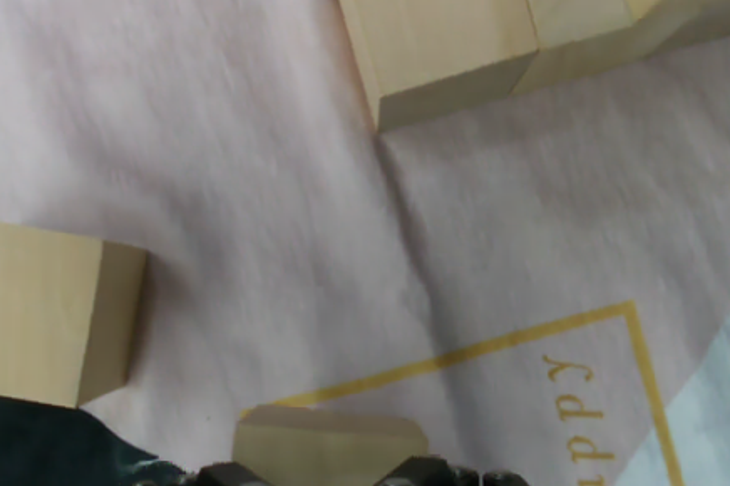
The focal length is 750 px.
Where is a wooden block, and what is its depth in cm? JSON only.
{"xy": [25, 341], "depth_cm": 26.8}
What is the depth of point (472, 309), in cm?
32.0
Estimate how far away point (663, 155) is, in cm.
32.0
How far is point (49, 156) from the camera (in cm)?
32.9
